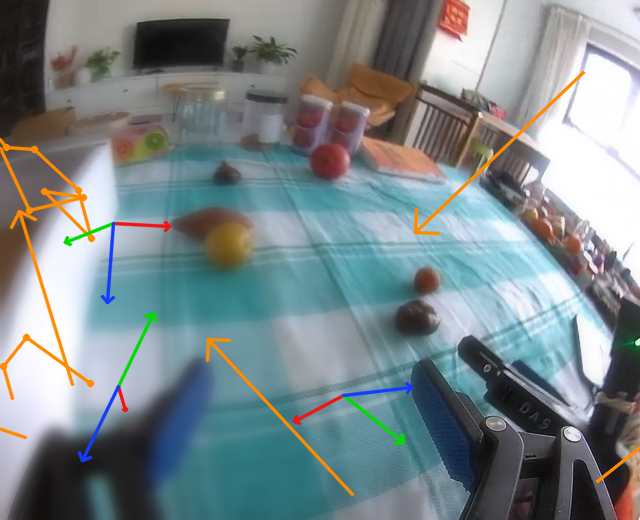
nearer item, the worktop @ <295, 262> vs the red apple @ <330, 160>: The worktop
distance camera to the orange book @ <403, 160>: 64 centimetres
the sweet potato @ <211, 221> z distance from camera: 30 centimetres
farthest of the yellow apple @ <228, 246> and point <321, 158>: Point <321, 158>
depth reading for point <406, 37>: 196 centimetres
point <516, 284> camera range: 42 centimetres
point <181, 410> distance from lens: 8 centimetres
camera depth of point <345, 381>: 23 centimetres
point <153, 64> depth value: 194 centimetres
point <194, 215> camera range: 30 centimetres
